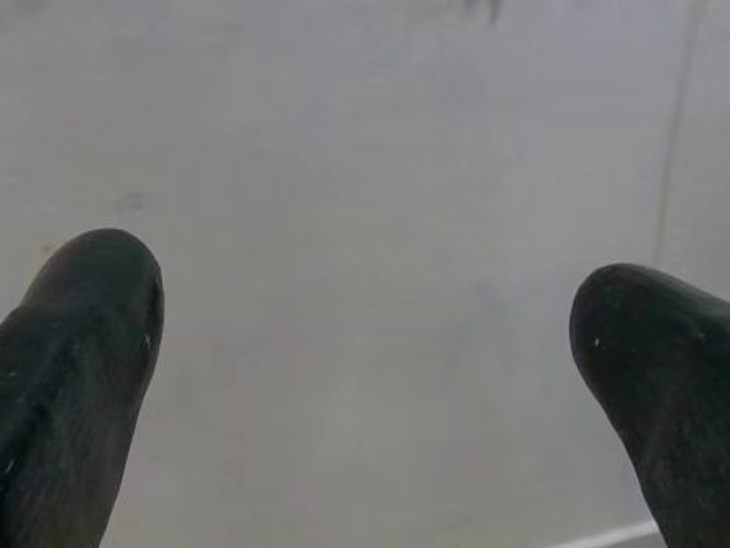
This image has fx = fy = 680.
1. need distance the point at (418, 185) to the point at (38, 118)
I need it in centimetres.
29.3
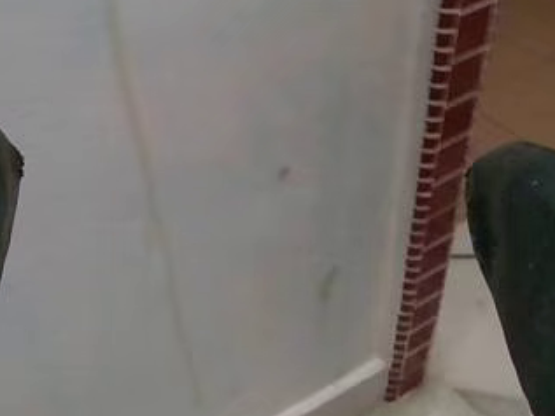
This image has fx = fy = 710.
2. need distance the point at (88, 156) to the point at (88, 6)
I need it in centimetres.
12.0
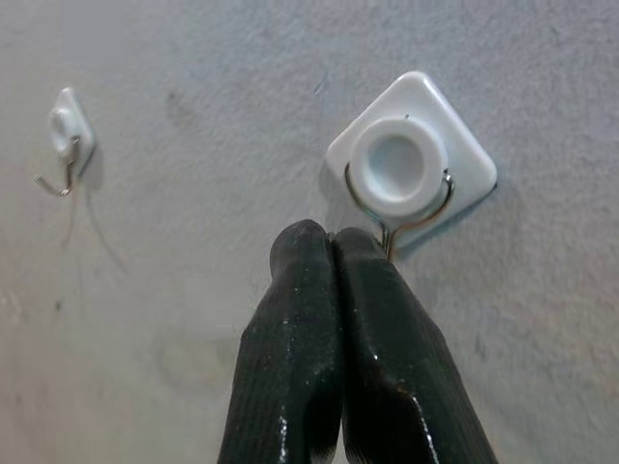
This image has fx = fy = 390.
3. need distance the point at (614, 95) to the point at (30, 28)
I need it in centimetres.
31.4
